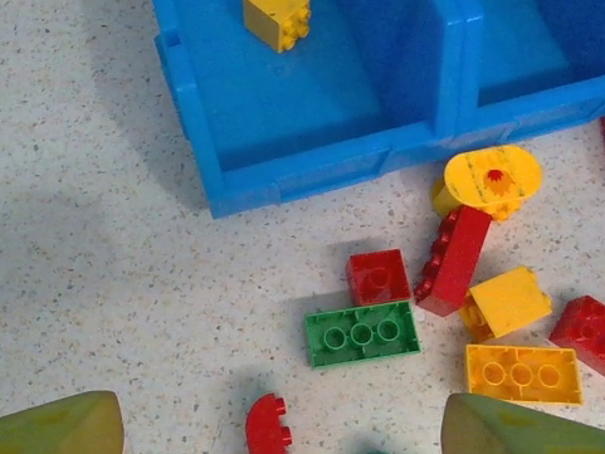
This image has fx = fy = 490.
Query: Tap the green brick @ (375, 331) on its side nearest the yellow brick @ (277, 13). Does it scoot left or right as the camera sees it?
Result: Right.
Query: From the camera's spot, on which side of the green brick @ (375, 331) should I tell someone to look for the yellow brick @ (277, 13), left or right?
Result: Left.
